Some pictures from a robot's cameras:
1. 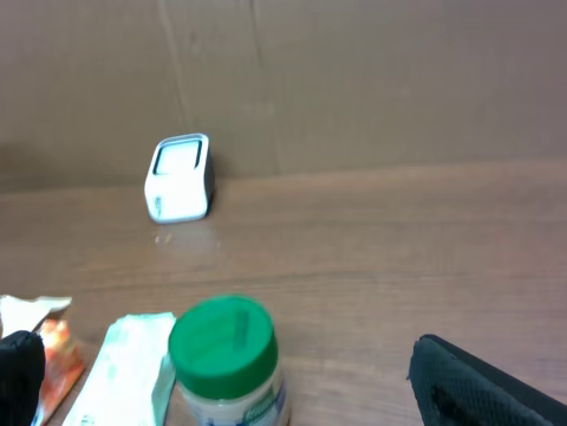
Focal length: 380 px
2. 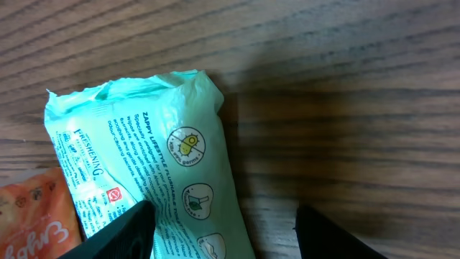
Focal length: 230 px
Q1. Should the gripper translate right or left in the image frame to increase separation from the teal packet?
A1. right

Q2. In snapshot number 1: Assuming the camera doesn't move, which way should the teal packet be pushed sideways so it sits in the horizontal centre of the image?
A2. right

